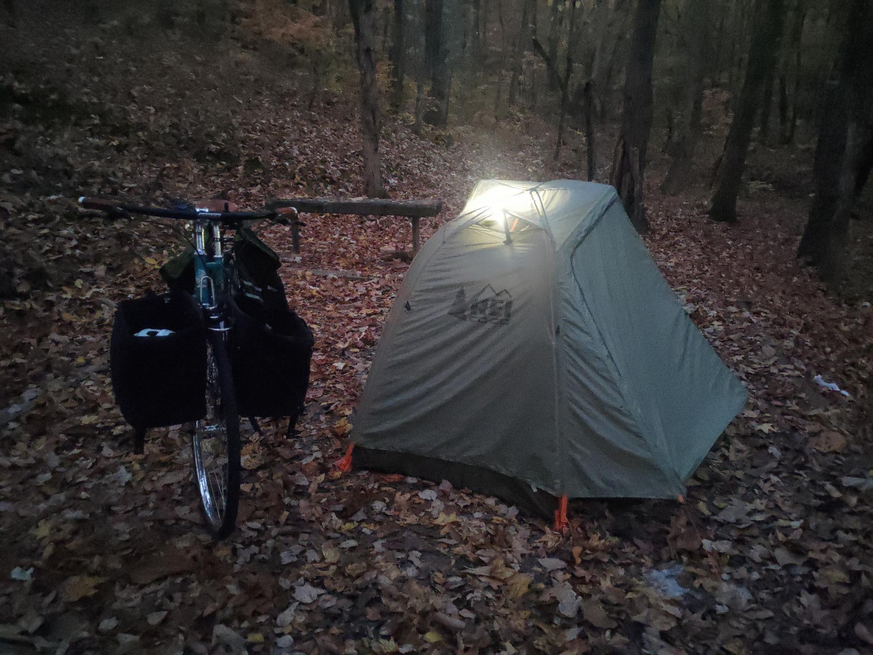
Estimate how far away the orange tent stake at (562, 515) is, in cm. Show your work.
Opposite edges: (561, 495), (561, 531)
True size ≈ 23.5 cm
Size in pixels = 531 - 495 = 36 px
Focal length ≈ 590 px
Distance from the camera = focal length × true size / size in pixels = 590 × 23.5 / 36 = 385.1 cm
